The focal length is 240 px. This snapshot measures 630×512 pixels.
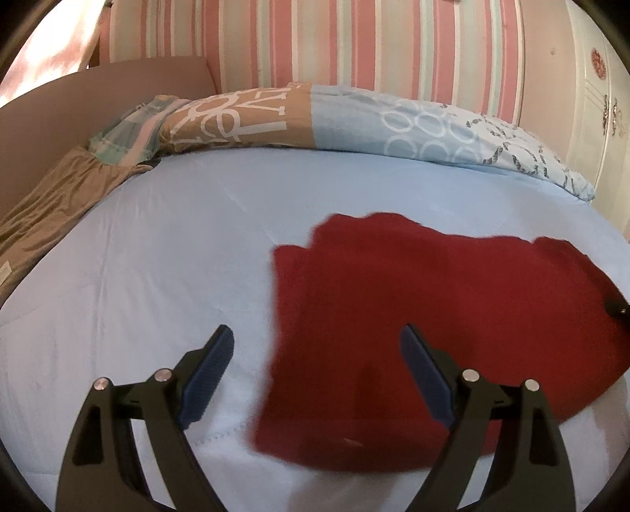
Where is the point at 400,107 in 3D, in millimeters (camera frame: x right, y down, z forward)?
(243, -431, 564)

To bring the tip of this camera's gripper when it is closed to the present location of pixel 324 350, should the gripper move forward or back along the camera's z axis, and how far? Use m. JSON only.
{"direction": "forward", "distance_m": 0.044}

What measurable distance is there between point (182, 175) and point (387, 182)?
0.489m

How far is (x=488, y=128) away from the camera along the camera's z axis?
60.4 centimetres

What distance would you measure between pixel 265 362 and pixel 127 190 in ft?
2.043

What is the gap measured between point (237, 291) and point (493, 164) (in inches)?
29.30

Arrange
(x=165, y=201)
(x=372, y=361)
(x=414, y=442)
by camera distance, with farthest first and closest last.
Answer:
1. (x=165, y=201)
2. (x=372, y=361)
3. (x=414, y=442)

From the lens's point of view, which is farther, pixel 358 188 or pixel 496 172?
pixel 496 172

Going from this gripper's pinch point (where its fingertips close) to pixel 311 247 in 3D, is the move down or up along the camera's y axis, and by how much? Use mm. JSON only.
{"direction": "up", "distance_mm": 47}

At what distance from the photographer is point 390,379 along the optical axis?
0.151 meters

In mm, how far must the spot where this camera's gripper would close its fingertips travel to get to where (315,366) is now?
56

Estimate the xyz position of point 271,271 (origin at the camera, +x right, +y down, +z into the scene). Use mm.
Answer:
(-47, 14, 254)

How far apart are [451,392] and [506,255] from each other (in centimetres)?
28.1

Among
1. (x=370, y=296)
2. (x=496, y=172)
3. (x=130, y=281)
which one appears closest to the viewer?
(x=370, y=296)

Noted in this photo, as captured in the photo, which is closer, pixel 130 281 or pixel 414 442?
pixel 414 442

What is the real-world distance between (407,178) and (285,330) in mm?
425

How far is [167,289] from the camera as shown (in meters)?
0.227

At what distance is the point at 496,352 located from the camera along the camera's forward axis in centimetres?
15.3

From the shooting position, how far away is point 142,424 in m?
0.114

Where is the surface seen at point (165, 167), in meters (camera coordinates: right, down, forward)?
(-0.452, -0.274, 0.592)

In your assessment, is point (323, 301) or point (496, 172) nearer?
point (323, 301)

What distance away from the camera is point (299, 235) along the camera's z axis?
1.003 feet

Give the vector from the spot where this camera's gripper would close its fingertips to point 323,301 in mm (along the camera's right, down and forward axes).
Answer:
(7, 2, 78)

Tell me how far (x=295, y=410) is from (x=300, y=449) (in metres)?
0.029

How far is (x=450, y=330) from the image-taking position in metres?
0.176

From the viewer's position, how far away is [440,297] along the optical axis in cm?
20.2

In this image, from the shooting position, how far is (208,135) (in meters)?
0.651
